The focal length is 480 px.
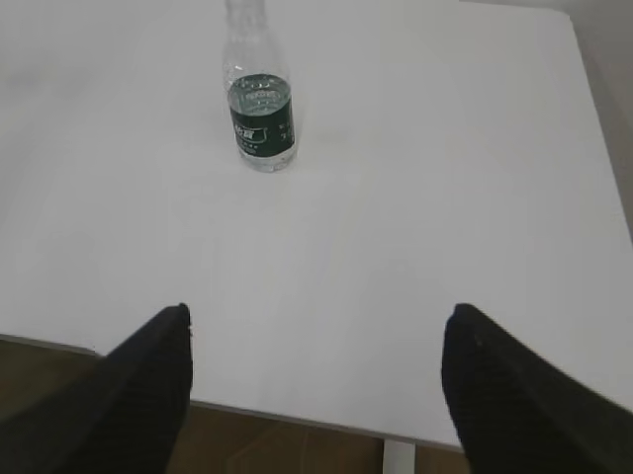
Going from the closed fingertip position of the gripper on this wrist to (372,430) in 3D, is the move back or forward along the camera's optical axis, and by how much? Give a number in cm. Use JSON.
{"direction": "forward", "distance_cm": 23.0}

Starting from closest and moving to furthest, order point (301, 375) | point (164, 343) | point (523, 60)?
point (164, 343) < point (301, 375) < point (523, 60)

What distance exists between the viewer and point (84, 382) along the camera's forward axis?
8.4 cm

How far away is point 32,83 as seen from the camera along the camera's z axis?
56.4 cm

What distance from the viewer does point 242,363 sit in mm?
377

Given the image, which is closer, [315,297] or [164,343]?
[164,343]

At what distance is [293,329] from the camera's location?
395 mm

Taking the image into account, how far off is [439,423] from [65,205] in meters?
0.379

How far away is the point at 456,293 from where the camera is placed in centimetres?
42.0

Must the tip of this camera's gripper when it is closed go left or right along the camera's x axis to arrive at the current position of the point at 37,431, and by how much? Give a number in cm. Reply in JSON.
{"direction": "left", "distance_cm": 3.9}

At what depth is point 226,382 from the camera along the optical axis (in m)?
0.368

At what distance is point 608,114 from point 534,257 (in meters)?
0.423

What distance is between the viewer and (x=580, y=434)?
0.219 feet

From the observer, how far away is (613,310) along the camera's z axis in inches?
16.35

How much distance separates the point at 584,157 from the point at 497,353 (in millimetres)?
508

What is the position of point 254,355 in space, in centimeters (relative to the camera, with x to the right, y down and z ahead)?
(-5.0, 10.6, 38.1)

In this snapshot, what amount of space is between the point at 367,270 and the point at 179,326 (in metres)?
0.332

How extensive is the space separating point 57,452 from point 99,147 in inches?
19.59

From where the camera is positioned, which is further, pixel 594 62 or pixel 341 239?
pixel 594 62

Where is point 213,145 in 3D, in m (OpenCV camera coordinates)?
(-0.112, -0.079, 0.517)

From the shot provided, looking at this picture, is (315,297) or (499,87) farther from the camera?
(499,87)

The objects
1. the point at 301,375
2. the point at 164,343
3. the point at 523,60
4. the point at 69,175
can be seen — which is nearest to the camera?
the point at 164,343

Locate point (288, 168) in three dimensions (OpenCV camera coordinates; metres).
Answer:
(-0.031, -0.053, 0.501)

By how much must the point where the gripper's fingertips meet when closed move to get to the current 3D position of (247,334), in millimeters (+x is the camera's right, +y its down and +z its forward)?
(-56, 67, 271)

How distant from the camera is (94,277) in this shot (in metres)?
0.417

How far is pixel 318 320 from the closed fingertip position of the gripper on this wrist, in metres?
0.286

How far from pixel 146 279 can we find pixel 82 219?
0.311 feet
